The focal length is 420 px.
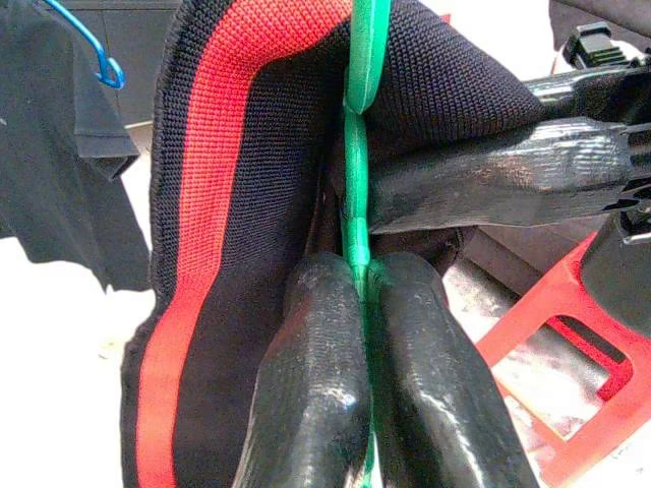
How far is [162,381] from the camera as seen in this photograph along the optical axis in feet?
0.419

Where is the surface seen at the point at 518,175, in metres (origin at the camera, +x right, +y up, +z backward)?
(0.046, 0.016, -0.098)

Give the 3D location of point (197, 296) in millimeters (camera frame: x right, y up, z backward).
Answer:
(-36, -14, -112)

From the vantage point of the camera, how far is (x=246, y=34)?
0.076 m

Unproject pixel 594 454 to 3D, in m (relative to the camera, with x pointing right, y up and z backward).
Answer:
(0.515, -0.406, -0.776)

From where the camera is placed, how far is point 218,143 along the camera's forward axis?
9.0 cm

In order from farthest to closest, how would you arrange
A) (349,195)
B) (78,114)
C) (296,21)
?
(78,114)
(349,195)
(296,21)

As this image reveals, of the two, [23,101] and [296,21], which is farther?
[23,101]

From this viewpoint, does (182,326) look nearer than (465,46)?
No

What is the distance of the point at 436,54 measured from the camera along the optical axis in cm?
8.3

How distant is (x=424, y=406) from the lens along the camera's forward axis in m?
0.055

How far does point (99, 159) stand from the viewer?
0.480 m

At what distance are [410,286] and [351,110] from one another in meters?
0.044

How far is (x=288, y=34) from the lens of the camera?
78mm

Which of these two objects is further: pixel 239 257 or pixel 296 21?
pixel 239 257

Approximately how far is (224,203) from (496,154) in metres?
0.067

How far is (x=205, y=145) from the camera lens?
89 millimetres

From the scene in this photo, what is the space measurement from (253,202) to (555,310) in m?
0.840

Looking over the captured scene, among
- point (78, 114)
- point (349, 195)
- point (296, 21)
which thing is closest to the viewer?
point (296, 21)

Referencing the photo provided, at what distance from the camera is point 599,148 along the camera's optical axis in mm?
103

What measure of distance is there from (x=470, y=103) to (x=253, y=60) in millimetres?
48

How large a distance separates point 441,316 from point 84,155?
0.501m
